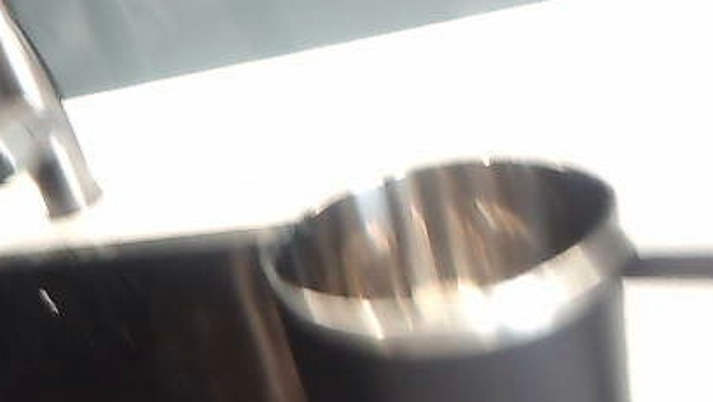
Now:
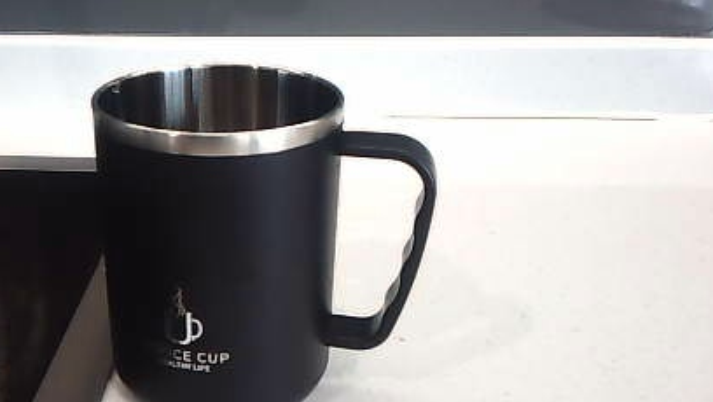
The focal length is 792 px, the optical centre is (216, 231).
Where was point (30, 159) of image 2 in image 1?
[246, 224]
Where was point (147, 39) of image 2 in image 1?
[357, 51]
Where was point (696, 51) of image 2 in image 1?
out of view
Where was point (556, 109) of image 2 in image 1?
out of view
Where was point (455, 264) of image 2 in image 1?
out of view
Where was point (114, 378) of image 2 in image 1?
out of view
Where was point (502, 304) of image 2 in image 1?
out of view
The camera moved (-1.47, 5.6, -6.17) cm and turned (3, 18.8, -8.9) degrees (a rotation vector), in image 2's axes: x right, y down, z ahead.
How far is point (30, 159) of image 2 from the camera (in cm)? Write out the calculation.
Match in image 1: (246, 224)
Lens distortion: small
Without the rotation = (246, 224) rotated by (-3, -18.8, 8.9) degrees = (-22, 250)
Parallax in y = 250 - 159 = 91 px
Pixels from centre = 250 - 231 = 19 px
Depth = (focal length * move down - pixels from centre * move ahead) / parallax = (792 * 5.6 - 19 * (-6.17)) / 91 = (4435.2 - (-117.23)) / 91 = 4552.43 / 91 = 50.0 cm
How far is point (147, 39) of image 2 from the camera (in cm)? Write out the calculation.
Match in image 1: (357, 51)
Lens distortion: small
Without the rotation = (357, 51) rotated by (-3, -18.8, 8.9) degrees = (118, 99)
Parallax in y = 99 - 39 = 60 px
Pixels from centre = 99 - 231 = -132 px
Depth = (focal length * move down - pixels from centre * move ahead) / parallax = (792 * 5.6 - (-132) * (-6.17)) / 60 = (4435.2 - 814.44) / 60 = 3620.76 / 60 = 60.3 cm
